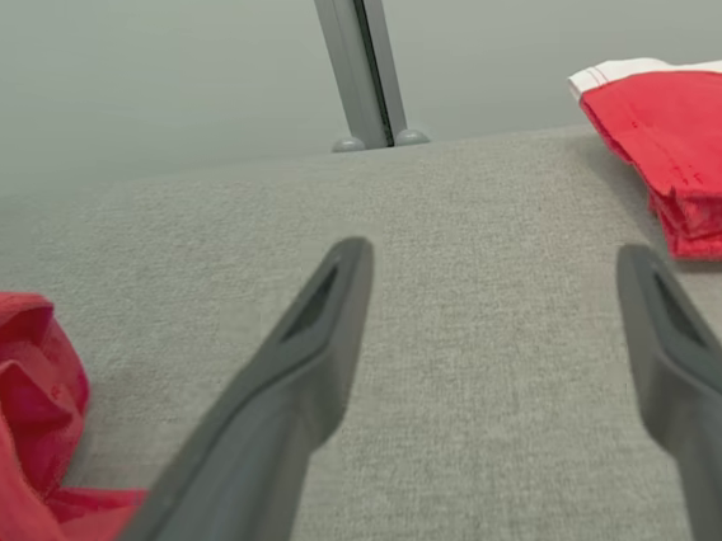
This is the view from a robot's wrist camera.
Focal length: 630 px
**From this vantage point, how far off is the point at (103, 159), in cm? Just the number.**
75.2

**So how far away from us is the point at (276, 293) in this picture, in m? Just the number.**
0.269

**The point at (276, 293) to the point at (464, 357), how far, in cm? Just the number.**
9.1

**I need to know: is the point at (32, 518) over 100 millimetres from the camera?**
Yes

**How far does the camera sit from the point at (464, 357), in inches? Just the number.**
8.4

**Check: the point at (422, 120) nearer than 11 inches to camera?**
No

